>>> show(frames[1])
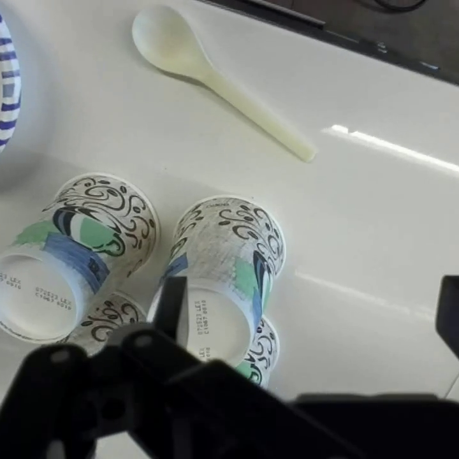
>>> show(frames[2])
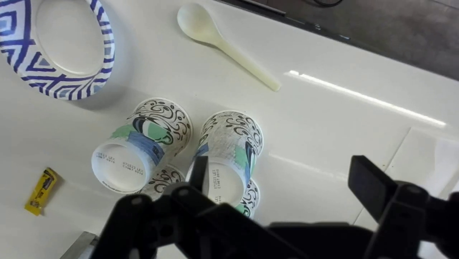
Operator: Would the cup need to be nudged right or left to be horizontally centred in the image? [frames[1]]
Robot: right
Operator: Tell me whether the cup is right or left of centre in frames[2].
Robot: left
